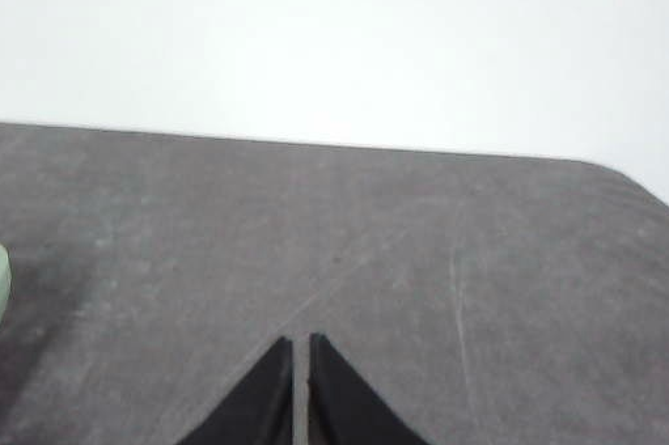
**Question:** how far do I still have to push forward to be even with the grey cloth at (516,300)
Report lengths in inches. Leave out the unit.
**Answer:** 11.1

**Question:** lateral delta fingertips to the grey cloth
Report lengths in inches.
**Answer:** 6.3 right

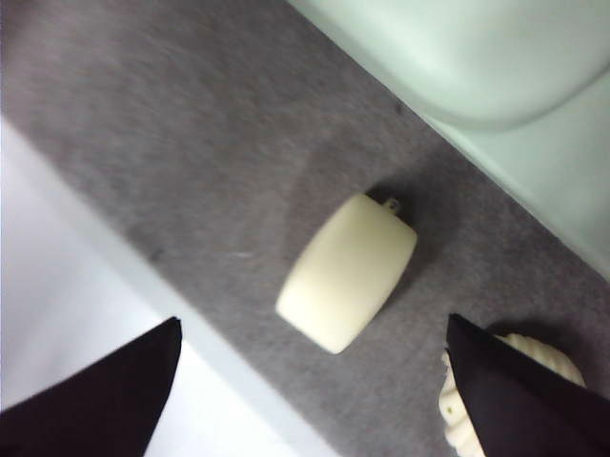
**Question:** how far do I still have to push forward to be even with the pale round blob at (460,433)
Report lengths in inches. Leave out the unit.
**Answer:** 1.1

**Question:** lateral delta fingertips to the pale round blob at (460,433)
Report lengths in inches.
**Answer:** 2.3 right

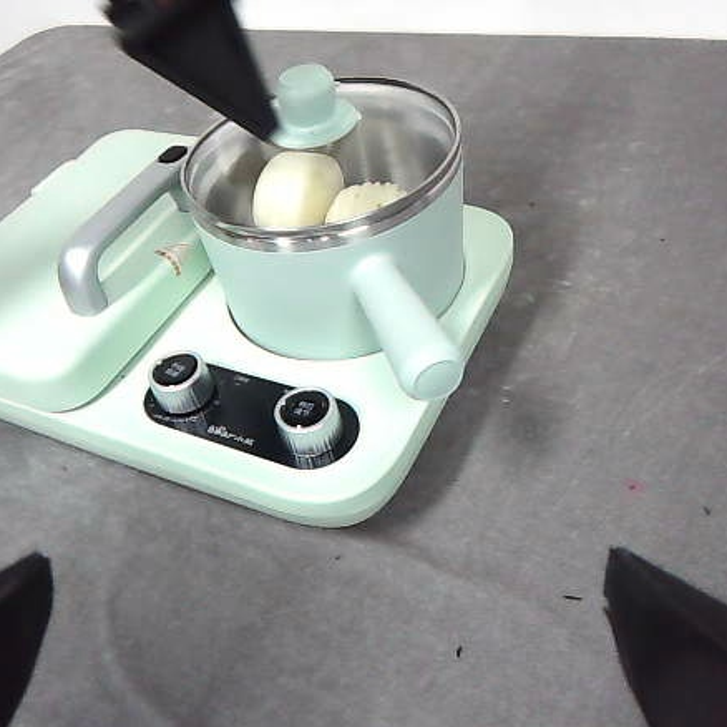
**Question:** how far do I still have to push forward to be even with the knob at (183,382)
Report lengths in inches. Leave out the unit.
**Answer:** 11.2

**Question:** lateral delta fingertips to the knob at (183,382)
Report lengths in inches.
**Answer:** 3.1 left

